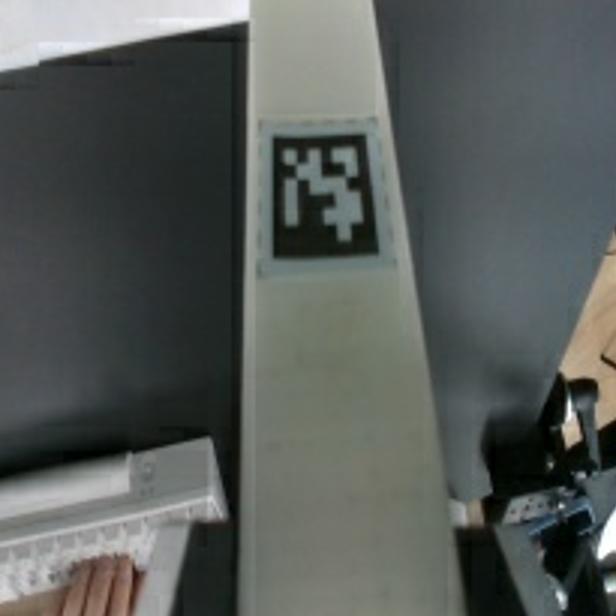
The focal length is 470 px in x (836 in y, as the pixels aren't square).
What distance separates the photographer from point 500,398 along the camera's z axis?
1.541 ft

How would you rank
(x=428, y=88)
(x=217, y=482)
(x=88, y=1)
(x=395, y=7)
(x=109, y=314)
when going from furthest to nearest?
(x=217, y=482) → (x=109, y=314) → (x=428, y=88) → (x=395, y=7) → (x=88, y=1)

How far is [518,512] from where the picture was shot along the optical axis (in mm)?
505

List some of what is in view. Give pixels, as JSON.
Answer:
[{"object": "held leg", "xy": [335, 362]}]

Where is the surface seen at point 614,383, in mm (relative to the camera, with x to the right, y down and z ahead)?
(1215, 168, 1888)

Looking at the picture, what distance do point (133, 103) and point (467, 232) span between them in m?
0.226

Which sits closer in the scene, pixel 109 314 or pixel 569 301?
pixel 109 314

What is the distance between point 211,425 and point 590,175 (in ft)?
1.035

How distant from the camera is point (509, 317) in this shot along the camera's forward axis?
401 mm

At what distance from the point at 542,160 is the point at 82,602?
16.56 inches

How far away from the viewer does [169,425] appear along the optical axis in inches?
16.29

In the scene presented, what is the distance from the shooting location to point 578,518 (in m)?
0.521

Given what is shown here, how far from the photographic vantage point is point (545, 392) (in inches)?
18.87

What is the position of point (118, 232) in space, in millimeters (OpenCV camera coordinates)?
(-118, -26, 297)

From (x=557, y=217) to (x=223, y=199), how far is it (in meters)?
0.238

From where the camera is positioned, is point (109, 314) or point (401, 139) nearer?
point (401, 139)

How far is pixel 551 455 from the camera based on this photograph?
1.665ft

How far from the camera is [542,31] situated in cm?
26.4
